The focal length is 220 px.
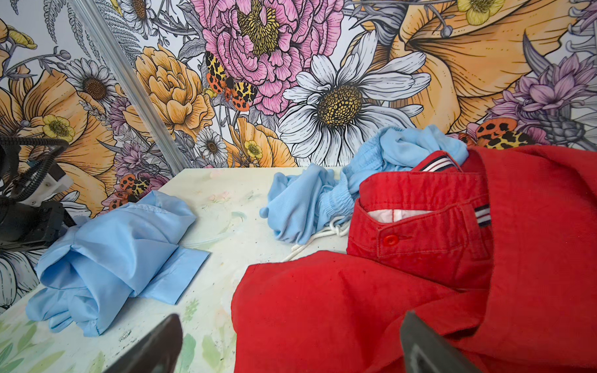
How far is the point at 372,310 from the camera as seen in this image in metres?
0.212

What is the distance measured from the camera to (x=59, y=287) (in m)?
0.311

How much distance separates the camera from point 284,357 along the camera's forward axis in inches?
7.42

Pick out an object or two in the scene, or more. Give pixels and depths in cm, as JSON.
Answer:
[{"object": "cloth", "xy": [118, 250], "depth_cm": 35.5}, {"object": "red garment", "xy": [425, 263], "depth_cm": 23.1}]

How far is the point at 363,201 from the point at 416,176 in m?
0.063

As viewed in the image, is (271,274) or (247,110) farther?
(247,110)

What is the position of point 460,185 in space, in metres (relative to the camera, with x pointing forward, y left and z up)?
(0.250, -0.178, 0.000)

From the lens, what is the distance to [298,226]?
1.160 feet

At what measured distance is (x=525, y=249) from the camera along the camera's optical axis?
175 mm

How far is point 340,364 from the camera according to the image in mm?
176

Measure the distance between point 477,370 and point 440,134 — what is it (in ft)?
1.310

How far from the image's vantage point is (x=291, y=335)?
20.1cm

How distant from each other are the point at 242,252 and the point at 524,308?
362 mm

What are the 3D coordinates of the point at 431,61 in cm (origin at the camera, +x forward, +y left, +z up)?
(39.9, -22.8, 19.9)

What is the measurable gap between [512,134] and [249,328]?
51.9 centimetres

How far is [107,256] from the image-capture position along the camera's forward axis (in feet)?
1.108

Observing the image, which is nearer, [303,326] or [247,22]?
[303,326]

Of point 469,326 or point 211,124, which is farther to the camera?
point 211,124
